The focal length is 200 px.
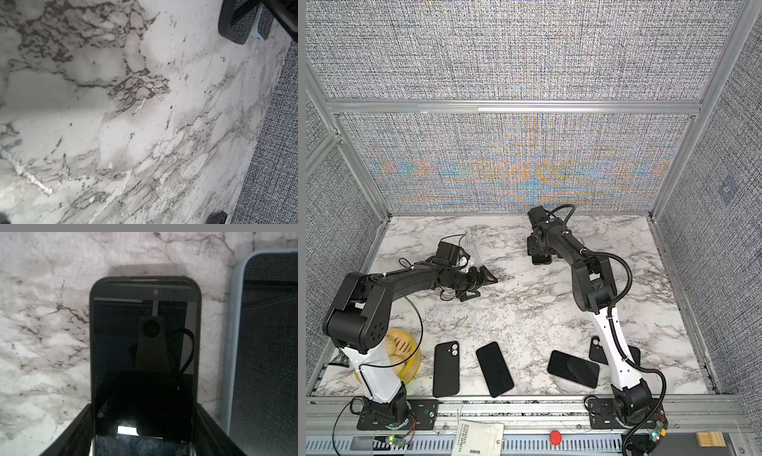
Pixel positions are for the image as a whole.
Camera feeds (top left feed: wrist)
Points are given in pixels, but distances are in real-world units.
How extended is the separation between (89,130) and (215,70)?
174 mm

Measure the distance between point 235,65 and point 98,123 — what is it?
0.23 meters

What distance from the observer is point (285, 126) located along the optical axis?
0.68m

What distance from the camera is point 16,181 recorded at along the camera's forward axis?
0.08m

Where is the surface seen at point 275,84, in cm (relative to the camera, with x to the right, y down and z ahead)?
(31.3, -6.5, 60.9)

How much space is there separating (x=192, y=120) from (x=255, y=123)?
1.185ft

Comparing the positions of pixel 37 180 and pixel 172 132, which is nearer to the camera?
pixel 37 180

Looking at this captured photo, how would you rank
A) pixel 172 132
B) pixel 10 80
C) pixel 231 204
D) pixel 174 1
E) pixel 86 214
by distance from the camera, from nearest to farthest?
pixel 10 80 → pixel 86 214 → pixel 174 1 → pixel 172 132 → pixel 231 204

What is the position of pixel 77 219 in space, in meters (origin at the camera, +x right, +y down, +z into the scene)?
(-0.045, 0.064, 0.120)

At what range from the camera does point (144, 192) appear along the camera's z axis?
18.3cm

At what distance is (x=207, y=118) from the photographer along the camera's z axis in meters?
0.27

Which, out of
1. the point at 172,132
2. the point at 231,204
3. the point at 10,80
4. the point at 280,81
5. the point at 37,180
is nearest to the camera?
the point at 10,80

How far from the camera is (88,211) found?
12.8cm

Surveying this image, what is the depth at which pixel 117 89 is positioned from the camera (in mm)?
122

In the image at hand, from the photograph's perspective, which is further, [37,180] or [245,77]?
[245,77]

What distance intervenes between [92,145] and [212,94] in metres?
0.18

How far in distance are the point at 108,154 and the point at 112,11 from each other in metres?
0.08

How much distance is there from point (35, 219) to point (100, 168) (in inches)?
1.79

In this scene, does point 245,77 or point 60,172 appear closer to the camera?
point 60,172

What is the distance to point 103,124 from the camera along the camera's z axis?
0.390 feet

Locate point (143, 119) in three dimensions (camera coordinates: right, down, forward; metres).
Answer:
(-0.005, 0.005, 0.152)

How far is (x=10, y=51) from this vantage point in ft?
0.22

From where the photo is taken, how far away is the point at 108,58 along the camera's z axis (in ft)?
0.36
